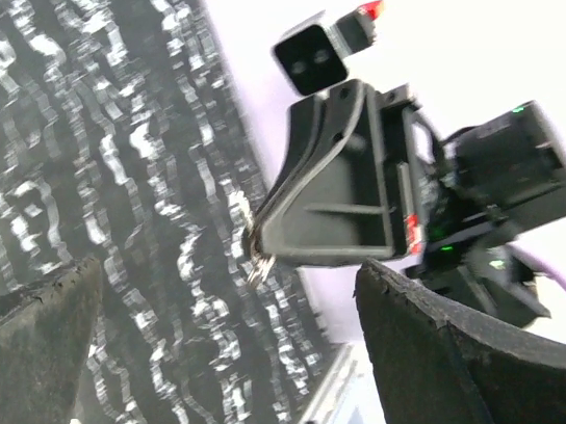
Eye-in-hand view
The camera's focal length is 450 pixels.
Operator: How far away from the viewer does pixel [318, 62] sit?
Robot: About 28.9 cm.
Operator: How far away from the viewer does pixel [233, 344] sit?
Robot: About 55.6 cm.
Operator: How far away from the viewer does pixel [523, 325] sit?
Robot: About 31.5 cm.
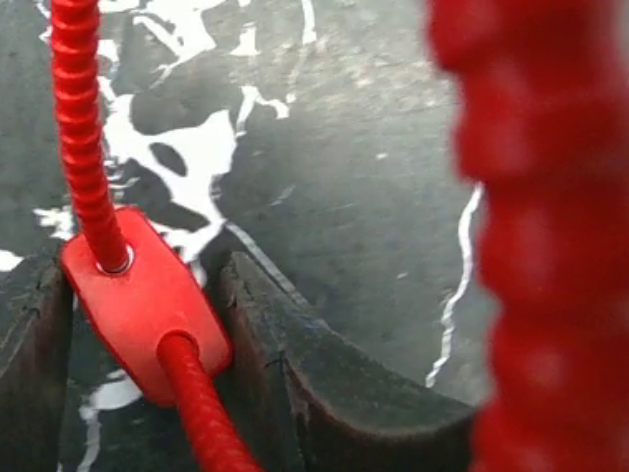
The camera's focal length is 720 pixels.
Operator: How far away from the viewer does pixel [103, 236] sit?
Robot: About 11.1 cm.
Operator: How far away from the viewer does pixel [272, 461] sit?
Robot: About 8.7 cm.
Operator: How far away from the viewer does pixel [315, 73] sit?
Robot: About 15.1 cm.
